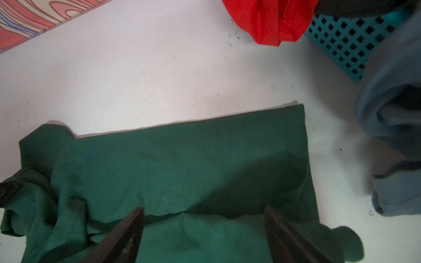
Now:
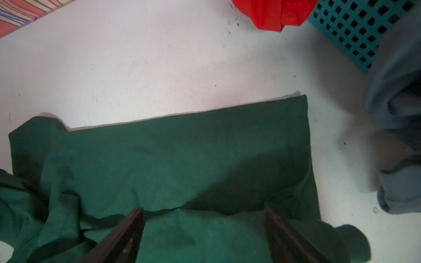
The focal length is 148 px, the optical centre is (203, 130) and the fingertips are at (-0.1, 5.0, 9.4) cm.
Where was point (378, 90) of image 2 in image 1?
[367, 101]
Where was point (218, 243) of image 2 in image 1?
[222, 245]
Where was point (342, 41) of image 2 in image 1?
[336, 54]
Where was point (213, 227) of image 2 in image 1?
[217, 230]
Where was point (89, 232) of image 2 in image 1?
[96, 237]
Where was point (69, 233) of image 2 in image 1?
[76, 237]
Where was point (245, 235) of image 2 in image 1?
[248, 236]
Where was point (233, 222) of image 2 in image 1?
[237, 225]
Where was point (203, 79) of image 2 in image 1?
[206, 88]
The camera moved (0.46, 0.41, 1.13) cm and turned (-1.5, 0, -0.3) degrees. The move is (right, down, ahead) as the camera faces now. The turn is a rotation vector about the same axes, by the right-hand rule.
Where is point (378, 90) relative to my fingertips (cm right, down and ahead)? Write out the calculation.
Same point in image 1: (367, 101)
Lens distortion: small
Corrected for the turn = (367, 101) rotated by (1.5, 0, 0.3) degrees = (368, 98)
Disparity in x = 368 - 378 = -10 px
Pixels from centre = 368 - 203 = 165 px
Depth = (focal length × move right - pixels from centre × move ahead) / disparity = (148 × 0.46 - 165 × 1.13) / (-10) = (68.08 - 186.45) / (-10) = -118.37 / (-10) = 11.8 cm
Right of the camera ≈ 14.0 cm
Down from the camera ≈ -3.0 cm
Offset = (right, down, depth) - fingertips = (14.0, -3.0, 11.8) - (-0.1, 5.0, 9.4) = (14.1, -8.0, 2.4) cm
Between the fingers? no
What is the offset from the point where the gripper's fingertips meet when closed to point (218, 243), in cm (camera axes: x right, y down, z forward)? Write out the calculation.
Same point in image 1: (222, 245)
Lens distortion: small
Corrected for the turn = (222, 245) rotated by (1.5, 0, 0.3) degrees = (221, 239)
Disparity in y = 239 - 243 = -4 px, too small to triangulate
Depth ≈ 15.0 cm
Right of the camera ≈ 1.6 cm
Down from the camera ≈ 10.7 cm
Offset = (right, down, depth) - fingertips = (1.6, 10.7, 15.0) - (-0.1, 5.0, 9.4) = (1.7, 5.7, 5.6) cm
Between the fingers? no
